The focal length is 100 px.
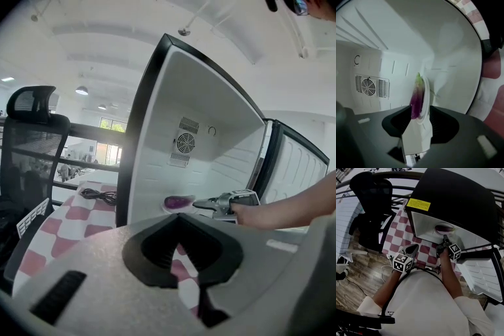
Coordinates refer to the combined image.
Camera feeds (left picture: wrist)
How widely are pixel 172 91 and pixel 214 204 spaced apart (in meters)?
0.35

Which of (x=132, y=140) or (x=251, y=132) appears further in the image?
(x=251, y=132)

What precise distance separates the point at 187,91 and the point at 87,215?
517mm

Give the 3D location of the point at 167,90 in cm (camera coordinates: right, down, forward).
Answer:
(-0.4, -22.0, 23.8)

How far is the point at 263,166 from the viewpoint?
0.26m

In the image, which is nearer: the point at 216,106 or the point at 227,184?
the point at 216,106

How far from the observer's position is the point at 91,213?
30.3 cm

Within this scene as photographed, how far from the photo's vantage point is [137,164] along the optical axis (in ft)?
0.52

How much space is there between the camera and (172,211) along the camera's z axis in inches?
13.89

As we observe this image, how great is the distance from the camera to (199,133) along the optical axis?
418 mm

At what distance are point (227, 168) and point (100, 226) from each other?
54.2 cm

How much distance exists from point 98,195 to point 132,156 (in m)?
0.38

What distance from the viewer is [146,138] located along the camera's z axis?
0.35 m

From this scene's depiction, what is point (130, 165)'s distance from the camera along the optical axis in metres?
0.15

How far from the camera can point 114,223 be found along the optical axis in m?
0.30

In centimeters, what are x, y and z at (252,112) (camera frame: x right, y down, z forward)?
(25.3, -17.2, 21.6)

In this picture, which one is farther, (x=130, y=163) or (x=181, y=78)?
(x=181, y=78)
